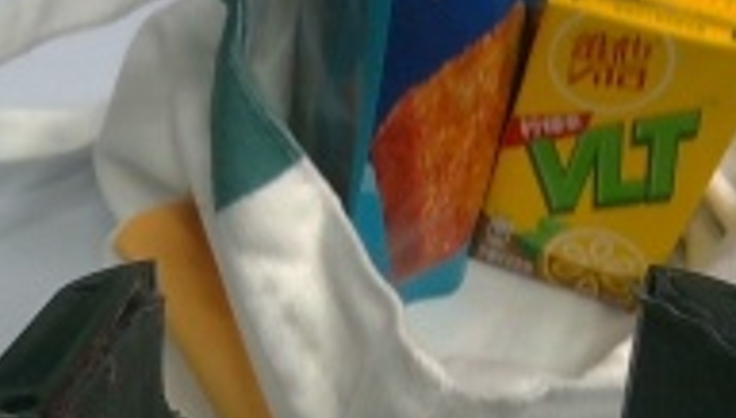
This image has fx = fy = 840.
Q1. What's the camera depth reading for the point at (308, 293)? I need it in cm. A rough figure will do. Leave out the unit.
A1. 18

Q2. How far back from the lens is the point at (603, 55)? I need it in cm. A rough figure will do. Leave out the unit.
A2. 25

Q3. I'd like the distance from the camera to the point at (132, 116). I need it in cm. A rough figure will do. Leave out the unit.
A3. 26

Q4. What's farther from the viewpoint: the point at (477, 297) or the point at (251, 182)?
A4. point at (477, 297)

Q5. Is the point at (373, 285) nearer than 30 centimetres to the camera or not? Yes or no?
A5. yes

